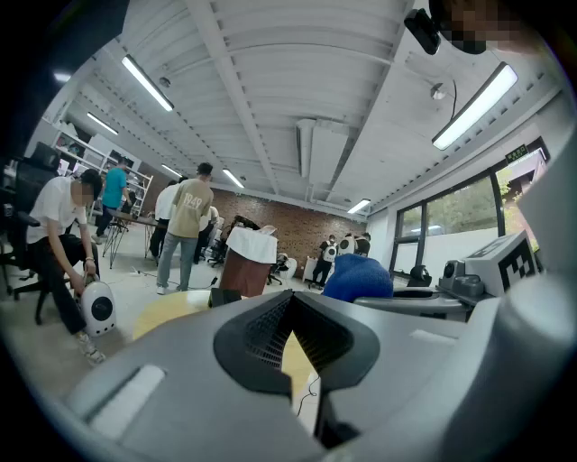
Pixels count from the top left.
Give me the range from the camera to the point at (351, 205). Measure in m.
Approximately 4.25 m.

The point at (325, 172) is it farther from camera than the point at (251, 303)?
yep

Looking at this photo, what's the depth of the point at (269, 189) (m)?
4.99 m from the camera.

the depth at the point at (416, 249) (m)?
It's about 2.29 m away.

